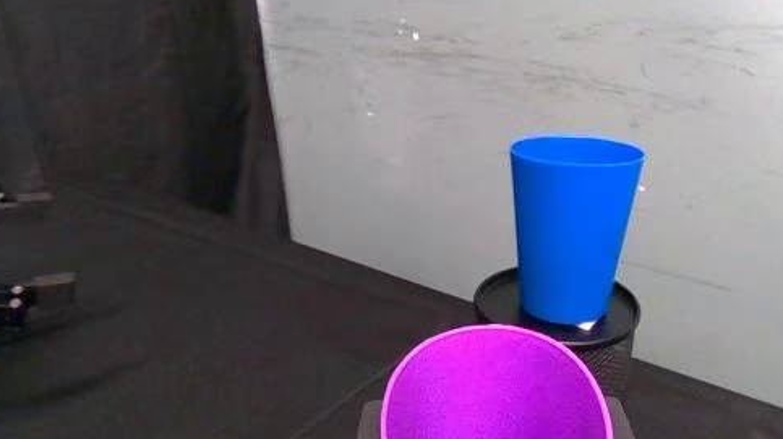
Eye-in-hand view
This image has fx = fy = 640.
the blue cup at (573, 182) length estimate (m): 0.095
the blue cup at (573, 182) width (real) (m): 0.050
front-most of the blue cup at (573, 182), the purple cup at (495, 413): purple cup
